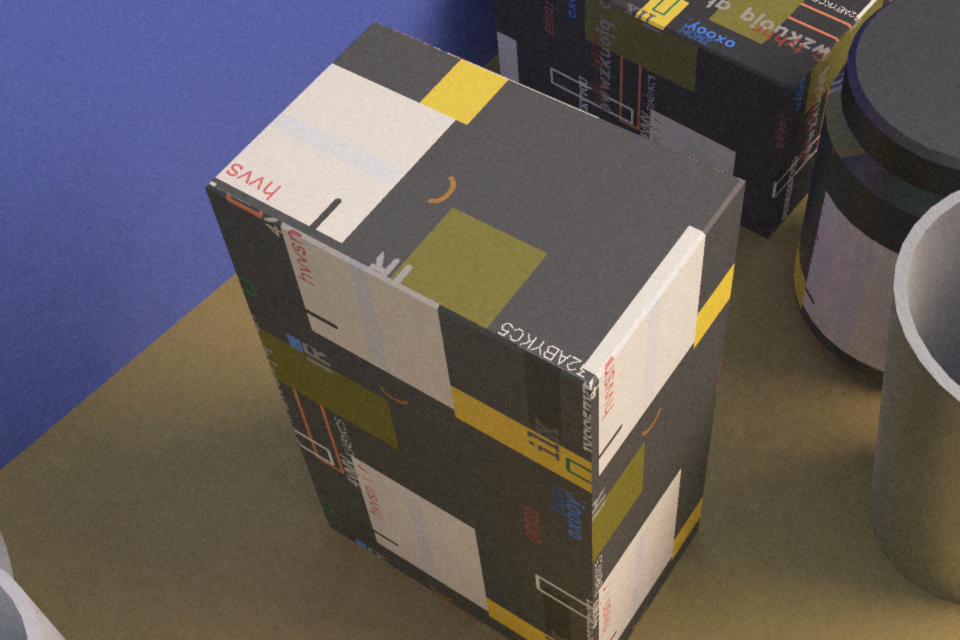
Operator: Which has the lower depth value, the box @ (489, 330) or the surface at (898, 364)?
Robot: box @ (489, 330)
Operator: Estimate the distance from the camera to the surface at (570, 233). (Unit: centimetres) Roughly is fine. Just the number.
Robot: 26
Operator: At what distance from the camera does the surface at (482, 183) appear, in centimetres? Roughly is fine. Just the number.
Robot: 27
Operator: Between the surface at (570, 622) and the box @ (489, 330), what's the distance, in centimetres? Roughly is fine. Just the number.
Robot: 12
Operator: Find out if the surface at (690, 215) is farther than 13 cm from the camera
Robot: Yes
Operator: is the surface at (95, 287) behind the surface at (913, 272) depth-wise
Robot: Yes
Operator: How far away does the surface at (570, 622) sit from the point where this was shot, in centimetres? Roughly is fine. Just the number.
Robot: 33
